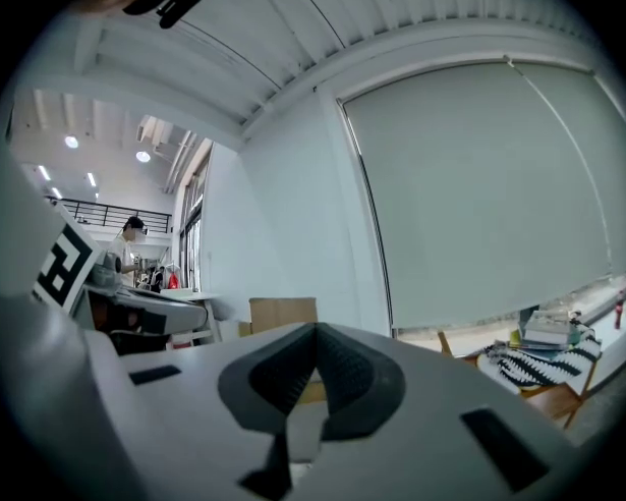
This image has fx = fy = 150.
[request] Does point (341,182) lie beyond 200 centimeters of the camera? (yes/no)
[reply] no
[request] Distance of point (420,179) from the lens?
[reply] Maybe 71.1 centimeters.
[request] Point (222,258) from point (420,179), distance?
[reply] It comes to 183.2 centimeters.
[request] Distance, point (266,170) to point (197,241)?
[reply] Straight line: 282.8 centimeters.
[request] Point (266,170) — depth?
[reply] Estimated at 118.3 centimeters.
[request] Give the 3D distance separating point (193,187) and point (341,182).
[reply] About 512.8 centimeters apart.
